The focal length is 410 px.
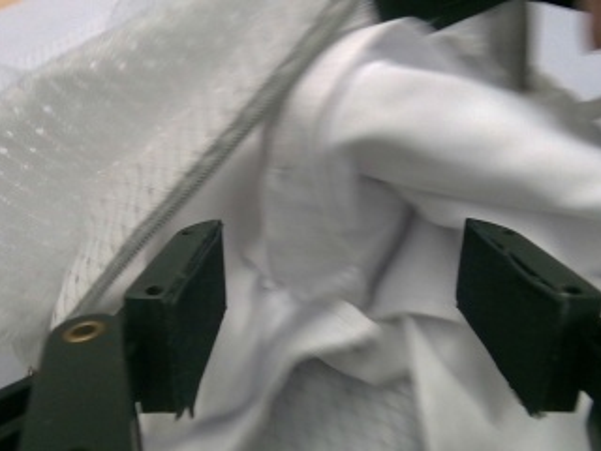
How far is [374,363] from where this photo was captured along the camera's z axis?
144 millimetres

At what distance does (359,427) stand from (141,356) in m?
0.10

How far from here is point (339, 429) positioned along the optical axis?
0.14 m

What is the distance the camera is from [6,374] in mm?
154

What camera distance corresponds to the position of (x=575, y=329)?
6.4 cm

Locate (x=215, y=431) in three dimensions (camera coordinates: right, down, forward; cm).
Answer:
(-3.0, 7.2, 14.1)

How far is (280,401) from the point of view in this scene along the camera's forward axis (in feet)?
0.48

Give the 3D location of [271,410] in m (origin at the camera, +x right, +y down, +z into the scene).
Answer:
(-0.010, 0.066, 0.145)

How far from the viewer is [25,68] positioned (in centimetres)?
28.1

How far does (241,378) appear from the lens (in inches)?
5.88

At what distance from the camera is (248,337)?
157 mm

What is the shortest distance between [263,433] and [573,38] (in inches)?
12.81

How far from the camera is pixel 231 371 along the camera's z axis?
15.1 centimetres

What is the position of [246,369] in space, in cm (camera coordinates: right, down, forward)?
(-2.0, 5.3, 15.1)
